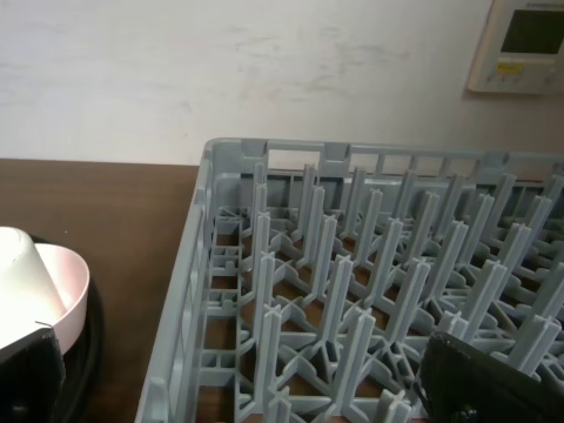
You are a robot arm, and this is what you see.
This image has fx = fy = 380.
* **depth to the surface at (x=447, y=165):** 0.454 meters
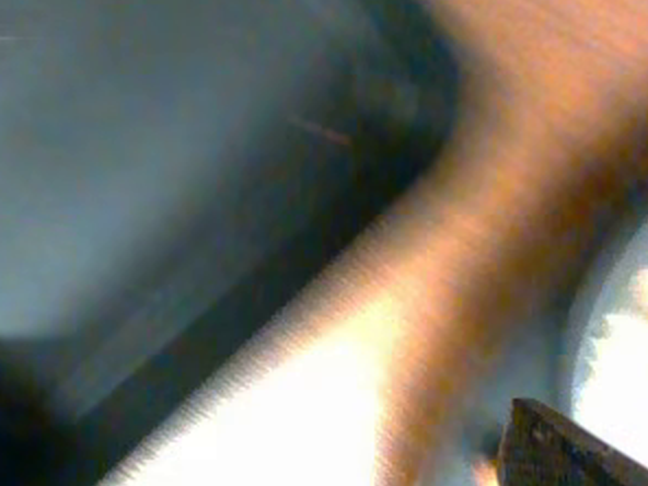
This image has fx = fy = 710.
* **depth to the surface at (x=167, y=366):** 0.230 meters
